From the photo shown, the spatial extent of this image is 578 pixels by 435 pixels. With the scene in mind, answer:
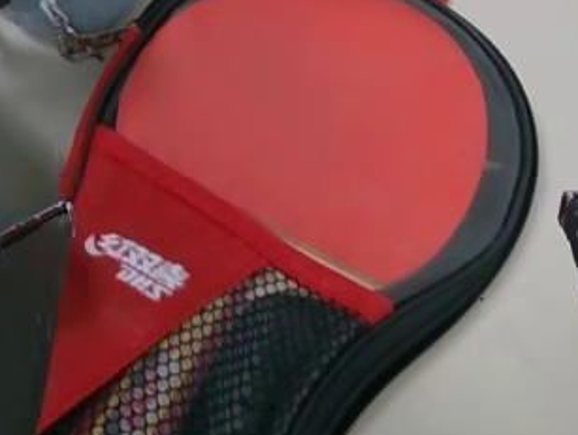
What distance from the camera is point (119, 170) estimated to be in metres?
0.270

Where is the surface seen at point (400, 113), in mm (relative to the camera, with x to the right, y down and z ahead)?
(46, -43, 309)

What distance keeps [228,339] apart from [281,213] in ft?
0.179

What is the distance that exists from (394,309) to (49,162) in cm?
14.0

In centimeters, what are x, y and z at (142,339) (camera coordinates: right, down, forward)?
(-4.7, 3.9, 24.1)

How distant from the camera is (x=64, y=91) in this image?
294 mm

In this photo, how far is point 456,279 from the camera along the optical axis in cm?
28.3

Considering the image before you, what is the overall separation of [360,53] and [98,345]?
0.542 feet

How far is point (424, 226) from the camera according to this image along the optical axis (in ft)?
0.948

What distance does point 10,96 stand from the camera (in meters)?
0.287

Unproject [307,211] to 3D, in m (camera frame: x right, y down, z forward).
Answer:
(0.007, -0.002, 0.282)

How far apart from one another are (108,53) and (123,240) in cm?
9.2

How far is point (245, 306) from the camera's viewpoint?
25.5cm

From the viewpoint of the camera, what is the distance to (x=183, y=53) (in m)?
0.304

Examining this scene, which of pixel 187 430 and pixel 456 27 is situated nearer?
pixel 187 430

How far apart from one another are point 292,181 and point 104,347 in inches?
3.75

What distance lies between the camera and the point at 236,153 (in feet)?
0.941

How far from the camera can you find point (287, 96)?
0.997 ft
